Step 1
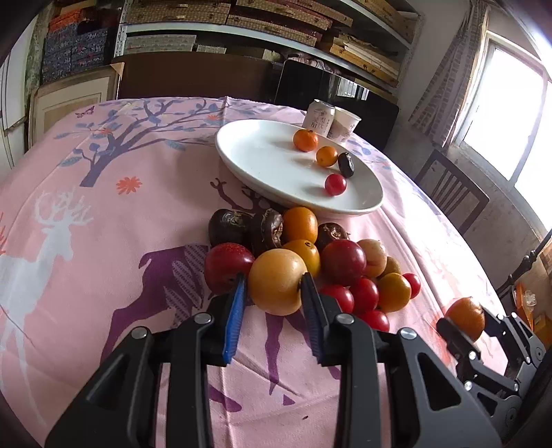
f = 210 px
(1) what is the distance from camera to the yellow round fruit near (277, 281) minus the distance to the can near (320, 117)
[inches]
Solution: -12.2 inches
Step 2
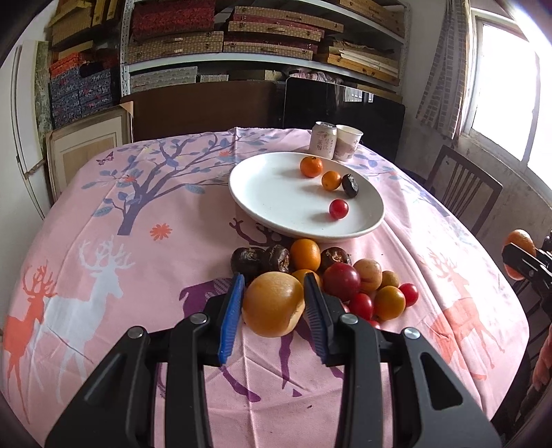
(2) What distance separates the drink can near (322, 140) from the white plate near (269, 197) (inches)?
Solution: 9.4 inches
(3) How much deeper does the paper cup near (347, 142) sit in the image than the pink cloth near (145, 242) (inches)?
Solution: 9.1 inches
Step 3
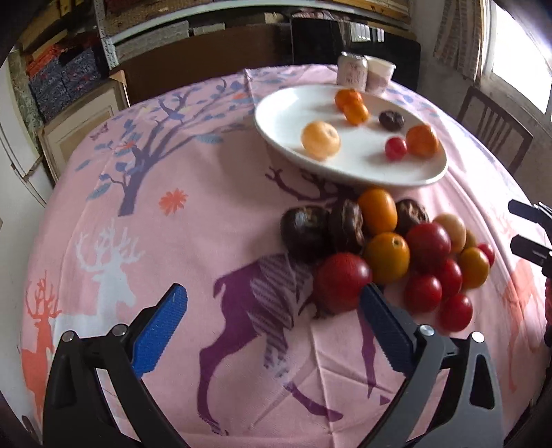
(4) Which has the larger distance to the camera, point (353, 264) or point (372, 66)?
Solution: Point (372, 66)
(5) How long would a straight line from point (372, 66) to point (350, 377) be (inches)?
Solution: 19.9 inches
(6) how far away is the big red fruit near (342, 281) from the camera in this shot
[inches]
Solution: 4.6 inches
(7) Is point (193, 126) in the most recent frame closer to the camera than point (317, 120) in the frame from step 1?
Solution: Yep
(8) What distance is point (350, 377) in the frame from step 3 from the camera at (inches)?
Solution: 4.3 inches
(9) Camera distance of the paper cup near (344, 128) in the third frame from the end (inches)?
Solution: 17.6 inches
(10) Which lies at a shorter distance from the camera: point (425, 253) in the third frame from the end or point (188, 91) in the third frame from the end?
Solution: Point (425, 253) in the third frame from the end
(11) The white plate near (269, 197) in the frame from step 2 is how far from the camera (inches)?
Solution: 13.4 inches
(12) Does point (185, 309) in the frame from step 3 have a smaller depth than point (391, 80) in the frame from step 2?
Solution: Yep
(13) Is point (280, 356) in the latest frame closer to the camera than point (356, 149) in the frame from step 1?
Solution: Yep
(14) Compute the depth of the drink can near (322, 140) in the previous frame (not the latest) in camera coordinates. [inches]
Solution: 18.4 inches
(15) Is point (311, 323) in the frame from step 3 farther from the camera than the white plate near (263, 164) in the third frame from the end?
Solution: Nope
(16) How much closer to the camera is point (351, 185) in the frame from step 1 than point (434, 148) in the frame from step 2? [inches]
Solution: 31.6 inches
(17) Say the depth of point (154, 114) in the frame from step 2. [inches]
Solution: 35.8 inches
